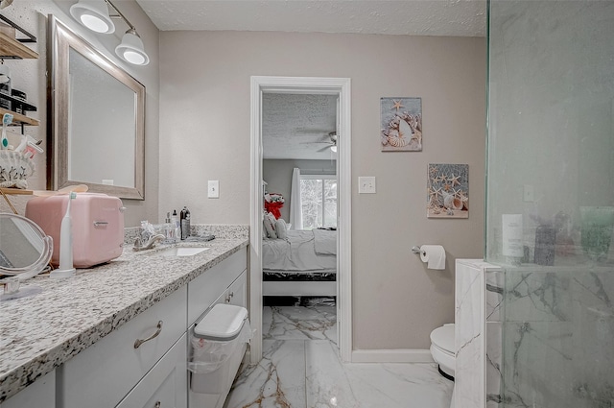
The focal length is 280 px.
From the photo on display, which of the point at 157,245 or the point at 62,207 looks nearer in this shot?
the point at 62,207

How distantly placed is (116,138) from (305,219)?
5.29 m

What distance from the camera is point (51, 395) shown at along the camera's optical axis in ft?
1.41

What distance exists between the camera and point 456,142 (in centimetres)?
198

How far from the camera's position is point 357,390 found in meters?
1.62

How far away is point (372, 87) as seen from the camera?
77.0 inches

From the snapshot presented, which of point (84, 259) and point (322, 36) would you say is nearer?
point (84, 259)

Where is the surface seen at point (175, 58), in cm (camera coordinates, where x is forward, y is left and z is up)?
(193, 92, 101)

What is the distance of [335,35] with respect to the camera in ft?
6.39

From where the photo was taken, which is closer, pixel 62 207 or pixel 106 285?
pixel 106 285

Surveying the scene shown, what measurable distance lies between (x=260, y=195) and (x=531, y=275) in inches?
59.6

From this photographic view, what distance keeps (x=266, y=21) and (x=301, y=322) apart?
2403 millimetres

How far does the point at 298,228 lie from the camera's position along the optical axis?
6.40 m

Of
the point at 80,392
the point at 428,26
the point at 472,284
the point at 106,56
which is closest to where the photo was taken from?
the point at 80,392

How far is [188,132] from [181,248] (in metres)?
0.84

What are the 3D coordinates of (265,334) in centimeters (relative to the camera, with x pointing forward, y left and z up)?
(226, 34, -107)

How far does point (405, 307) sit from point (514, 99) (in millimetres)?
1464

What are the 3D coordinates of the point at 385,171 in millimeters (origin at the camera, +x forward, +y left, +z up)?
(1960, -553, 231)

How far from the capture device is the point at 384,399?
1540 millimetres

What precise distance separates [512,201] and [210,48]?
2007 mm

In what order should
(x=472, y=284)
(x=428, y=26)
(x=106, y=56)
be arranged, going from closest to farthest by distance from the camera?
(x=472, y=284) → (x=106, y=56) → (x=428, y=26)

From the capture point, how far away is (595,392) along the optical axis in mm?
749

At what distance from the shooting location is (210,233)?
191cm
